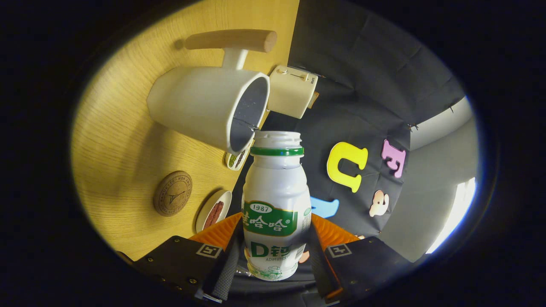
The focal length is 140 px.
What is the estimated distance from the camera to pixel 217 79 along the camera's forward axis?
66mm

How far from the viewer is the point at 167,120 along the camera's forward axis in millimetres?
81

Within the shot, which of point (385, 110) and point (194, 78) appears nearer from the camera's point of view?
point (194, 78)

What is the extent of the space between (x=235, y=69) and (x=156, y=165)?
0.523 feet

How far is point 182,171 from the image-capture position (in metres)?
0.198

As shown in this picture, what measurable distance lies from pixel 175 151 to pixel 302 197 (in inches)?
7.21

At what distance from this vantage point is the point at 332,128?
74.4cm

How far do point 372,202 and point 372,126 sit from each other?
1.910ft

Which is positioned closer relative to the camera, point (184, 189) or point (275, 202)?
point (275, 202)

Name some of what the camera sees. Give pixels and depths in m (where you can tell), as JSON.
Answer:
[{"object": "light wooden table", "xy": [123, 145]}, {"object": "cream toaster-like appliance", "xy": [294, 91], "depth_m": 0.382}, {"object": "small white dish", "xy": [224, 200], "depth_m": 0.409}, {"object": "round cork coaster", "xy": [173, 193], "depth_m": 0.170}, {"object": "wooden handle", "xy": [233, 40]}]

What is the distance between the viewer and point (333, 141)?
0.741m

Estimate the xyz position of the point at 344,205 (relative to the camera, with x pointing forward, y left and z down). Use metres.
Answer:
(0.728, -0.415, 0.320)

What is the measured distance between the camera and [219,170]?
37.0cm

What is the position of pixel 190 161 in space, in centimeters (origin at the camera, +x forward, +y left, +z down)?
(21.8, 15.2, 0.6)

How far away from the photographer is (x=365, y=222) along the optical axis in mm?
725

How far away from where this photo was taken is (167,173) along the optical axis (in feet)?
0.519

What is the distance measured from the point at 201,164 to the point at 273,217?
23.4 centimetres

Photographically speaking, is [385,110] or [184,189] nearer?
[184,189]
